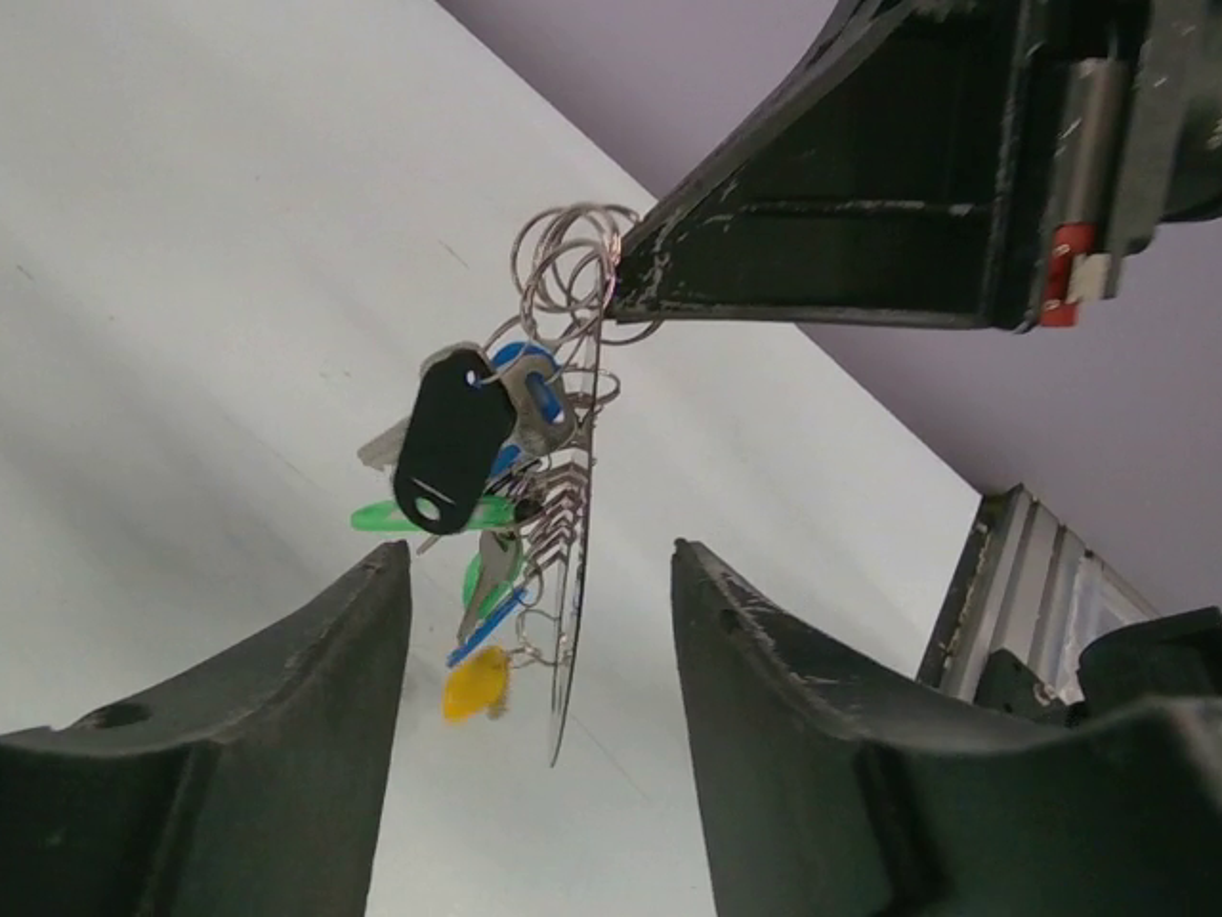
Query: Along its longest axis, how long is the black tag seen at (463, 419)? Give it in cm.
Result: 4.0
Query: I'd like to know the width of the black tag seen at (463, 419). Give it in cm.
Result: 1.9
